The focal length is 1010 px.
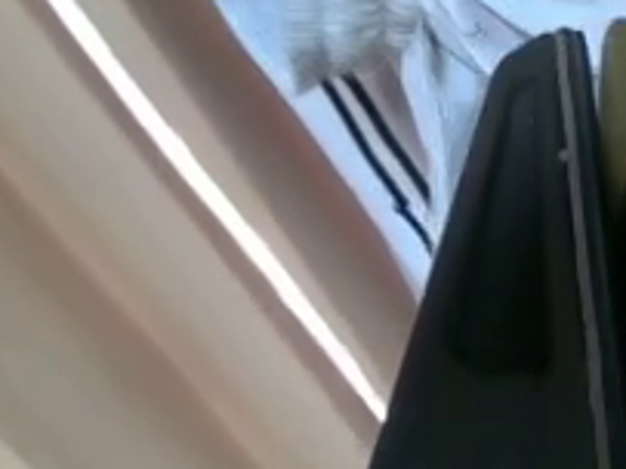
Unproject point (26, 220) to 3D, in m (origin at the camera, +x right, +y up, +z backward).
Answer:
(-0.159, 0.011, -0.622)

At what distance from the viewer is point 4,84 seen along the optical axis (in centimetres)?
56.2

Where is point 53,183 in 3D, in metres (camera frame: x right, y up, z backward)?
(-0.140, 0.031, -0.603)

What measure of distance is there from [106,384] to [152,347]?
44mm

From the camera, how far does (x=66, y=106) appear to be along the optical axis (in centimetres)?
57.2

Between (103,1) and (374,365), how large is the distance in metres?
0.353

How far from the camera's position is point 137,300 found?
0.666 meters

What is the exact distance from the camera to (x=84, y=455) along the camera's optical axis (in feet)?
2.432

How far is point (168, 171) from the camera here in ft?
2.039

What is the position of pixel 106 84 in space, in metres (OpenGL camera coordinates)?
(-0.109, 0.084, -0.577)

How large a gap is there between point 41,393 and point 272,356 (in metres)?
0.147

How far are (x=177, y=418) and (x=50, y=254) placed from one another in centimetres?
16.3

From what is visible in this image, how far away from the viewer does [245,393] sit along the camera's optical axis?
0.742 meters

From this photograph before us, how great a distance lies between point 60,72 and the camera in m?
0.560

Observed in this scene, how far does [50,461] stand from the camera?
2.403 feet

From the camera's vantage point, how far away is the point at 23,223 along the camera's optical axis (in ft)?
2.041
